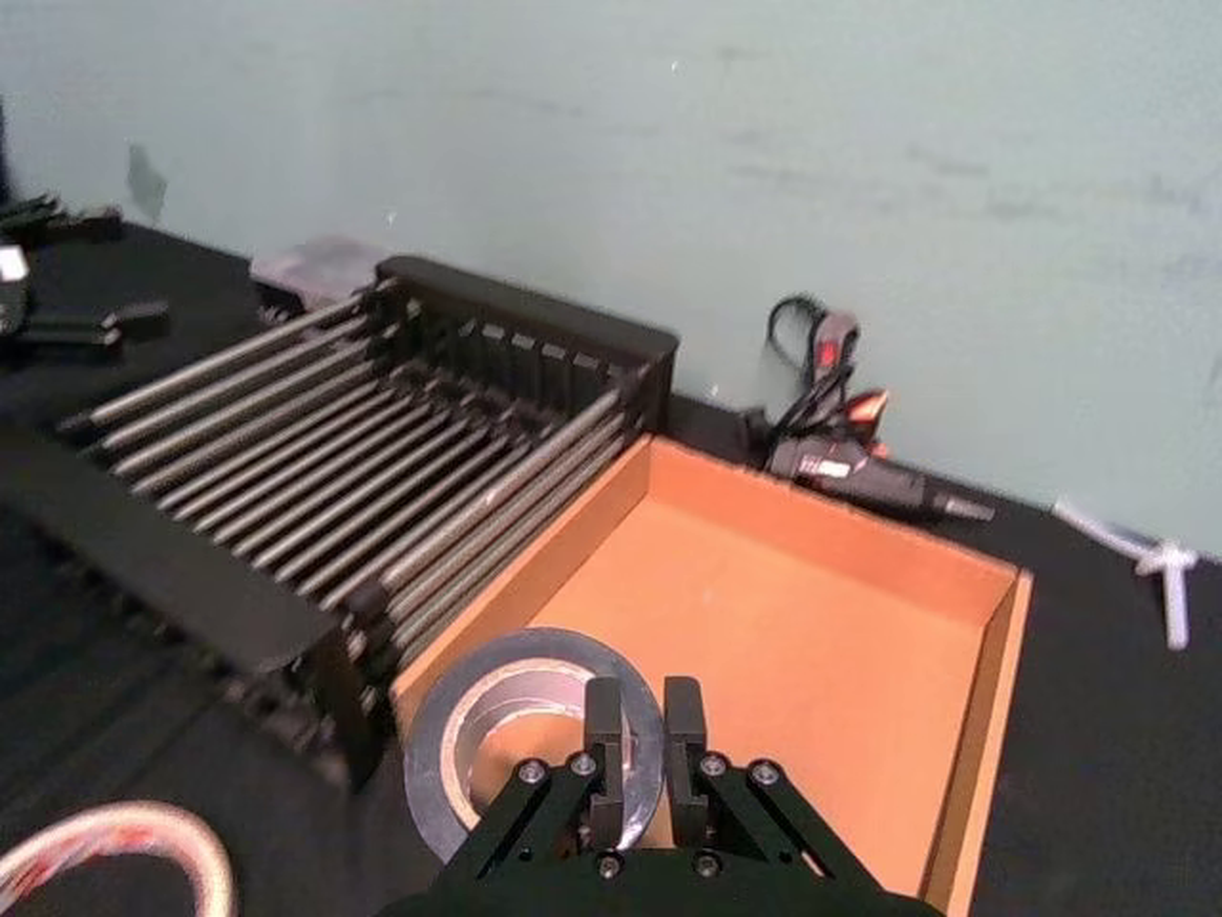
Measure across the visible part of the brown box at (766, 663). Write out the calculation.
Physical size: about 20.1 cm
Edge pixels: (505, 572), (999, 745)
Size in pixels = sqrt((999 - 505)^2 + (745 - 572)^2) = 523 px
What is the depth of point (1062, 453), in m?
0.42
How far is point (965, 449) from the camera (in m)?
0.45
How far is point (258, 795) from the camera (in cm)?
28.3
